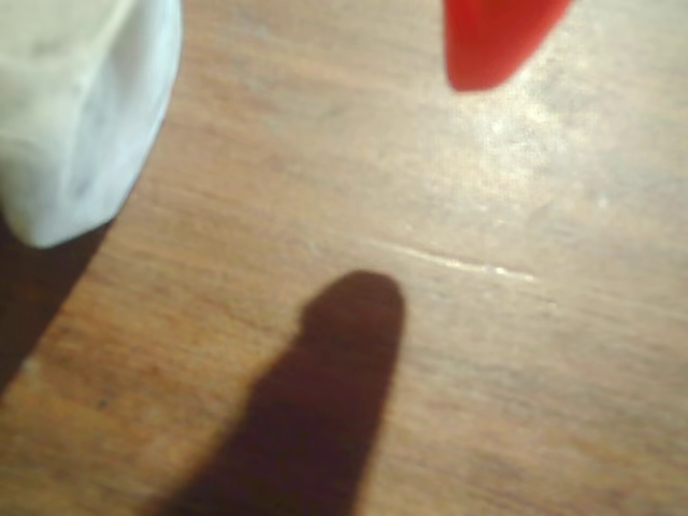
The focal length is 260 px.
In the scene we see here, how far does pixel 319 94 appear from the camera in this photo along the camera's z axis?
64mm

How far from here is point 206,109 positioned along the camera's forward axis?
0.063 m
